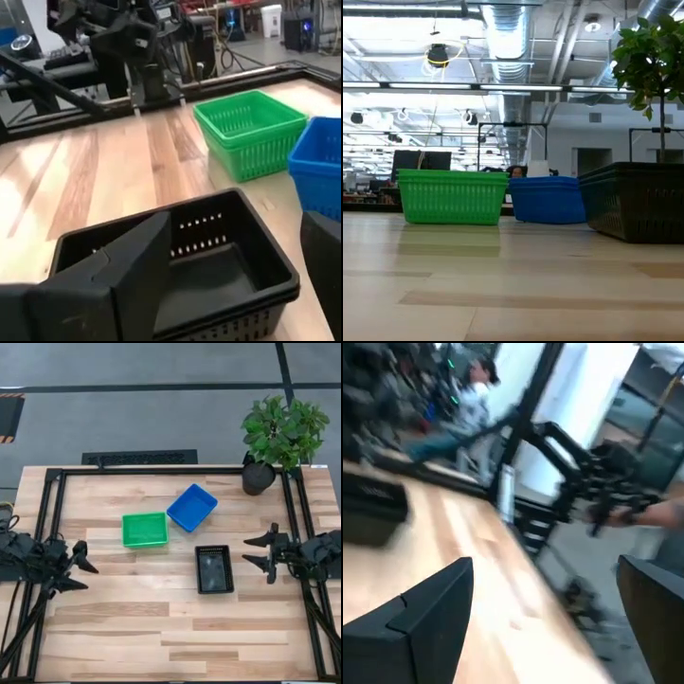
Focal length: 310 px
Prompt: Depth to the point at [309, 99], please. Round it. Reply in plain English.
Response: That's 62 cm.

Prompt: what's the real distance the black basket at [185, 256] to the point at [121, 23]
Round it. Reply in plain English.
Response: I'd say 40 cm.

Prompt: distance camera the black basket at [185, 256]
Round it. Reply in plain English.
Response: The black basket at [185, 256] sits about 29 cm away.

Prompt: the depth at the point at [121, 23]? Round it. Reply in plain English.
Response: Somewhere near 51 cm.

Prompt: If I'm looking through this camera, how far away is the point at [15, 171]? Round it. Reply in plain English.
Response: 57 cm.

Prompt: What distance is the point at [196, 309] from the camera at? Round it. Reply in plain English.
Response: About 25 cm from the camera.

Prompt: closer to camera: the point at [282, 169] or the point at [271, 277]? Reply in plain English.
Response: Closer: the point at [271, 277]

